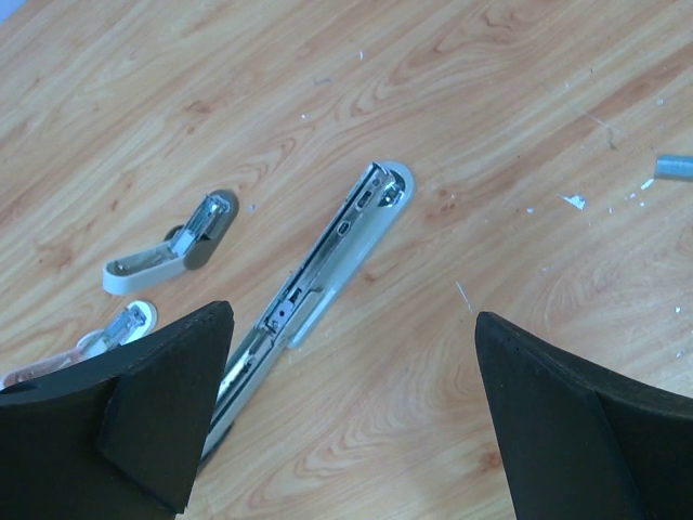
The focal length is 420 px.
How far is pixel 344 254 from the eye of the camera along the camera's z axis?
298 mm

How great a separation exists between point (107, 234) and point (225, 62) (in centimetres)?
18.2

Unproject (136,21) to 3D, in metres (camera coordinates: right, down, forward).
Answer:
(-0.204, -0.229, 0.394)

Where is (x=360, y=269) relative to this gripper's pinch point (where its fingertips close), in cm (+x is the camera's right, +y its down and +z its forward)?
(0.6, -1.5, 15.5)

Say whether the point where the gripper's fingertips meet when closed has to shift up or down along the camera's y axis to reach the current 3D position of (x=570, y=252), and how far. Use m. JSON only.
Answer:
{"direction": "up", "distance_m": 0.025}

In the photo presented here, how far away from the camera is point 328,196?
1.046 feet

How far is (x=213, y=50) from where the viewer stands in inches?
14.40

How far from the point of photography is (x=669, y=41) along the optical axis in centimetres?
27.0

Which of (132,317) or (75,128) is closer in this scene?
(132,317)

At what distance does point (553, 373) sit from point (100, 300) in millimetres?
377

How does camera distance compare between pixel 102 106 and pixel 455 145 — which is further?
pixel 102 106

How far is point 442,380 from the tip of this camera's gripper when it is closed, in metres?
0.154

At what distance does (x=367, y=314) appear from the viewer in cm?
29.8

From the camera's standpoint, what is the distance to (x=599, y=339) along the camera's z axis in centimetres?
25.8

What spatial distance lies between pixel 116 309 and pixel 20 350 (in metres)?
0.110

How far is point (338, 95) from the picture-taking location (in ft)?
1.075

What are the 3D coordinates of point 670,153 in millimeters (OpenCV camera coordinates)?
(198, -69, 261)

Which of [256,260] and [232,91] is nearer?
[256,260]

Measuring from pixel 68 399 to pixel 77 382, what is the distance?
11 mm

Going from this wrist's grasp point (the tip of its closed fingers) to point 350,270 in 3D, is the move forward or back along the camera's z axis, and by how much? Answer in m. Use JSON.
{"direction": "forward", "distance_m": 0.151}

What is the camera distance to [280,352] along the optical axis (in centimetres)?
31.2

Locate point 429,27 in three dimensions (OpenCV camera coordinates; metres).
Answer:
(0.057, -0.177, 0.315)

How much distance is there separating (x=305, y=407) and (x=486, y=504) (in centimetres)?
13.3

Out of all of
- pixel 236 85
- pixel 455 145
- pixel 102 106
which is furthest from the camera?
pixel 102 106

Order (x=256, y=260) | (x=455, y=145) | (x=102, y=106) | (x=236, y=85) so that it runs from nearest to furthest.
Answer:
(x=455, y=145)
(x=256, y=260)
(x=236, y=85)
(x=102, y=106)

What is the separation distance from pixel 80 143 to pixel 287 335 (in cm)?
28.3

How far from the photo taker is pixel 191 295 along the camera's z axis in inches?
13.33
